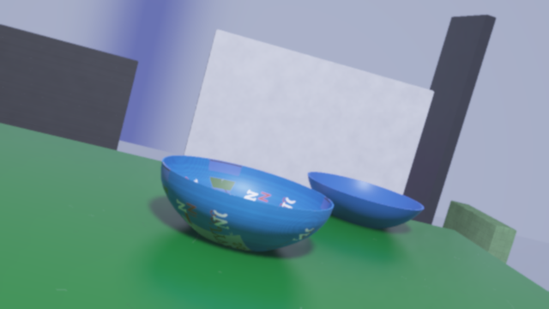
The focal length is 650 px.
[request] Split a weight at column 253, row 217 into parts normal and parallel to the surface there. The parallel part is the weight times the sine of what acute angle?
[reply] 72°
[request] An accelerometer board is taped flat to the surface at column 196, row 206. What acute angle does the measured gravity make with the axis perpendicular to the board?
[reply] 62°
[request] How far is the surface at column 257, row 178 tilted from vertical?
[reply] 10°
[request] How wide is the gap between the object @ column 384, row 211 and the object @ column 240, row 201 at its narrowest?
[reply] 14.1 centimeters
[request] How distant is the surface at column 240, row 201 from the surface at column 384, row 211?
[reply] 34.0 centimeters
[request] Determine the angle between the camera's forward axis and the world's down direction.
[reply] 83°
